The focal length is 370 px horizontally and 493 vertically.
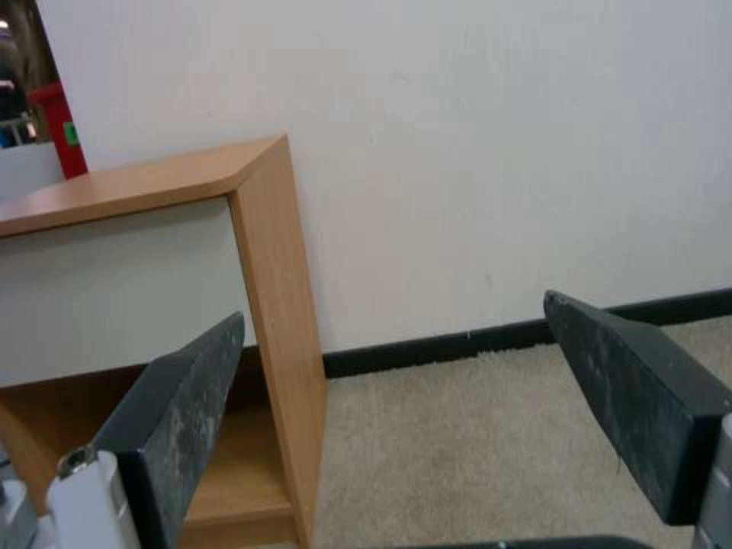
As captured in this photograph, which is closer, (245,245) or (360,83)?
(245,245)

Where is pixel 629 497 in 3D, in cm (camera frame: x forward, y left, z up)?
(58.6, -41.6, -26.5)

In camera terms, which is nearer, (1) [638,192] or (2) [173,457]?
(2) [173,457]

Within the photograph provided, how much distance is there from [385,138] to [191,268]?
1.454ft

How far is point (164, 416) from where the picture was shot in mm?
79

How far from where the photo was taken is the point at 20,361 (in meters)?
0.48

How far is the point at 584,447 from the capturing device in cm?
67.2

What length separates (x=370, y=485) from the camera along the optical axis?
677mm

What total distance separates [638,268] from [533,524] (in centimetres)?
55.3

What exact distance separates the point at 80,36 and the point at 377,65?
21.81 inches

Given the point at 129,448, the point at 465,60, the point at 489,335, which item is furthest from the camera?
the point at 489,335

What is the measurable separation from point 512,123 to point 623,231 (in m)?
0.33

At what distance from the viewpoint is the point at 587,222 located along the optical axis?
0.82 meters

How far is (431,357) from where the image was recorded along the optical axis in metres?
0.92

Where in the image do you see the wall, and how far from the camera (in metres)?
(473,152), 0.772 metres

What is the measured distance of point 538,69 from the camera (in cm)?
73.3

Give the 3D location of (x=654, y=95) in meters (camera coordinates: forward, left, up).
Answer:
(0.752, -0.584, 0.275)

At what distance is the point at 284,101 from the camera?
2.386ft
